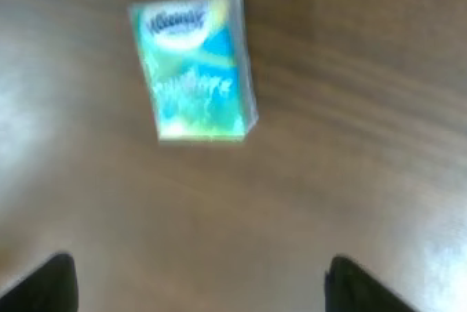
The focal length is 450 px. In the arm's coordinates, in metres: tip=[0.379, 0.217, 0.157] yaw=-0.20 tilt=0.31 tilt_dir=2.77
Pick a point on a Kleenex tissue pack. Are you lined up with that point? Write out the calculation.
Kleenex tissue pack: pixel (186, 24)
Where the gripper would land: (294, 71)
Gap right in the image ~ -0.049 m
Gap up in the image ~ 0.028 m
Image right, in the arm's axes = (cos(yaw), sin(yaw)) = (cos(-0.20), sin(-0.20)) = (0.980, -0.199)
Image up, in the arm's axes = (-sin(yaw), cos(yaw)) = (0.199, 0.980)
Move = gap right * image right + gap up * image up = -0.049 * (0.980, -0.199) + 0.028 * (0.199, 0.980) = (-0.042, 0.037) m
Goal = tip + move = (0.379, 0.217) + (-0.042, 0.037) = (0.337, 0.254) m
Length of the move = sqrt((-0.042)**2 + 0.037**2) = 0.056 m
Lined up (within 0.02 m)? 0.056 >= 0.02, so no
